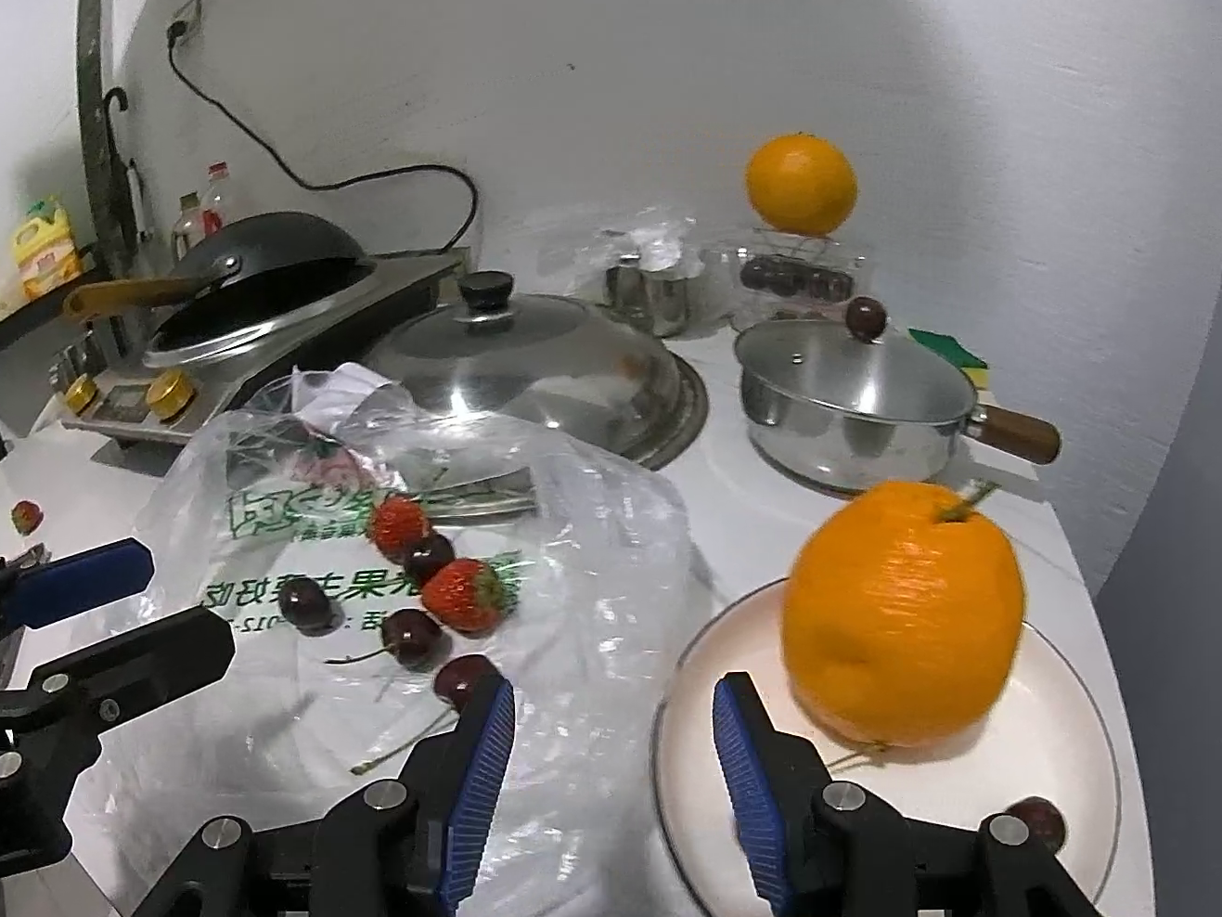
The real width of the stray strawberry near (469, 597) is roughly 3.5 cm.
In the real scene, the large orange near (901, 623) and the white plate near (1040, 743) are separated by 11.4 cm, point to point.
Comparing the white plate near (1040, 743) with the pan lid near (886, 375), the nearer to the camera is the white plate.
